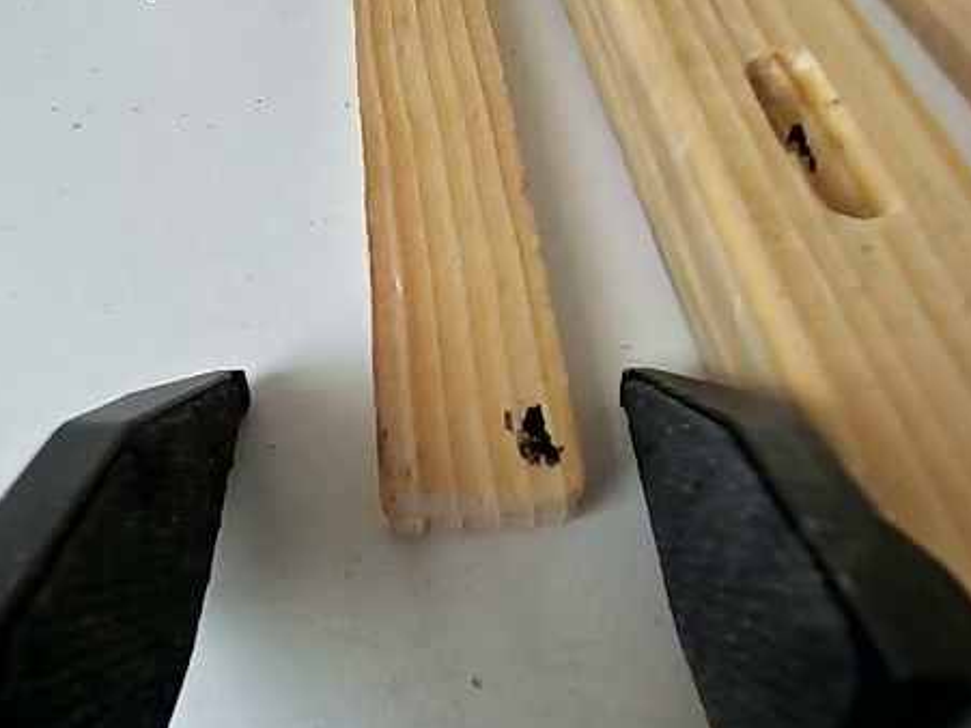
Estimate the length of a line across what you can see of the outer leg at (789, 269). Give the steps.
True span ~ 4.5 cm
Edges: (695, 339), (955, 148)
Span in pixels = sqrt((955 - 695)**2 + (339 - 148)**2) = 323 px
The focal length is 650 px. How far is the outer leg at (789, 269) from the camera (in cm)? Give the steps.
Depth = focal length * true span / span in pixels = 650 * 4.5 / 323 = 9.1 cm
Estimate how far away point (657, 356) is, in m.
0.098
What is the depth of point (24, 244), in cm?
10.6
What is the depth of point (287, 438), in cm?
9.2
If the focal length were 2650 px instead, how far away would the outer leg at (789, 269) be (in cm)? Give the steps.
Depth = focal length * true span / span in pixels = 2650 * 4.5 / 323 = 36.9 cm
